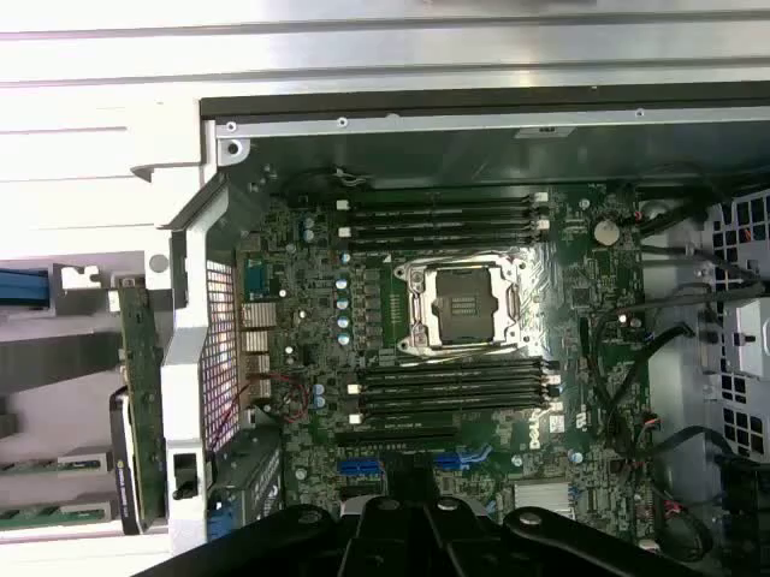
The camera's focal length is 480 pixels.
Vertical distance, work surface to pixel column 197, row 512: 159 mm
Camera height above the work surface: 373 mm
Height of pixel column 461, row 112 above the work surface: 158 mm
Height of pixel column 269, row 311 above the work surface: 40 mm
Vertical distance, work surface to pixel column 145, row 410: 62 mm
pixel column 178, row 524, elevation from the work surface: 159 mm
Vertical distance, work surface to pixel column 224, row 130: 163 mm
